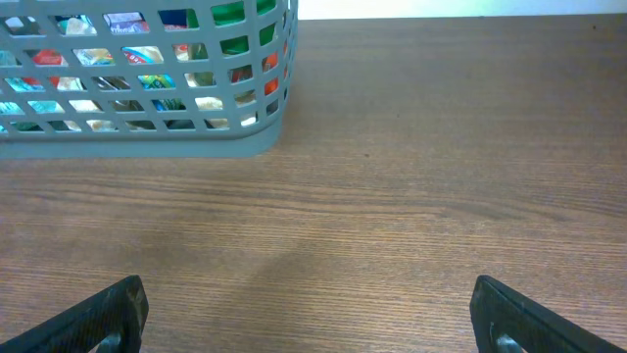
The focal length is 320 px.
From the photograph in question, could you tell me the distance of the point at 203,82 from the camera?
0.26 m

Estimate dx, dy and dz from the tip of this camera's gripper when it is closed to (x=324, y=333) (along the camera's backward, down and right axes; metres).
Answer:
(-0.115, 0.070, 0.010)

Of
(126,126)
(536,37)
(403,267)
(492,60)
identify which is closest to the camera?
(403,267)

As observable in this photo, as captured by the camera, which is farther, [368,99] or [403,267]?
[368,99]

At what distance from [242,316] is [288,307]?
32 millimetres

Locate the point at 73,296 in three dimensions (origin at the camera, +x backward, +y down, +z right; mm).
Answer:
(-235, 91, -177)

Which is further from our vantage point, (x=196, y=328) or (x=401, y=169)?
(x=401, y=169)

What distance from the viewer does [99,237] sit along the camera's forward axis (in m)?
0.27

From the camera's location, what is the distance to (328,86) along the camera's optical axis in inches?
16.10

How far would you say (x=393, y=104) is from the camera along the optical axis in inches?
14.83

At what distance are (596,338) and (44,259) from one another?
0.34m

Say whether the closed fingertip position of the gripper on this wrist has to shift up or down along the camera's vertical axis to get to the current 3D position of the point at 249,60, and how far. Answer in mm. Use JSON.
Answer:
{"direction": "up", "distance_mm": 125}

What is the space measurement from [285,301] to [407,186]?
0.484 ft

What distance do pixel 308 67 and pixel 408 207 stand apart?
10.41 inches

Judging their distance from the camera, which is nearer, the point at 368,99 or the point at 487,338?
the point at 487,338

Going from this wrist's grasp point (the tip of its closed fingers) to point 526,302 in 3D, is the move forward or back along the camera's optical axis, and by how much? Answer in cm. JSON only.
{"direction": "back", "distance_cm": 2.0}

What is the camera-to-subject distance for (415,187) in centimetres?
28.9

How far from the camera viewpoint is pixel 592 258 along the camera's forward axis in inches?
9.22

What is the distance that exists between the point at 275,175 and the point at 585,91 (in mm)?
380

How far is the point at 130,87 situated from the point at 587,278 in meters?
0.37

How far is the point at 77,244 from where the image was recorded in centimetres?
26.6

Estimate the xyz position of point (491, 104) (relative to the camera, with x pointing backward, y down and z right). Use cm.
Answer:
(-36.7, -8.2, 21.0)

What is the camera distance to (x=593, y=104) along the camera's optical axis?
358 mm

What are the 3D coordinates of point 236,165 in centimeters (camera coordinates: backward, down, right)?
(-32.0, -1.0, -7.5)

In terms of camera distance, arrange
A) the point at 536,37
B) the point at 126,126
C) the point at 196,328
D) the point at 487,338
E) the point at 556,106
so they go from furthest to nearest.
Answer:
the point at 536,37 > the point at 556,106 > the point at 126,126 > the point at 196,328 > the point at 487,338

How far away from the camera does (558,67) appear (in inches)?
16.34

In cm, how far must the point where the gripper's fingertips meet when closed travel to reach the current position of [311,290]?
14.3
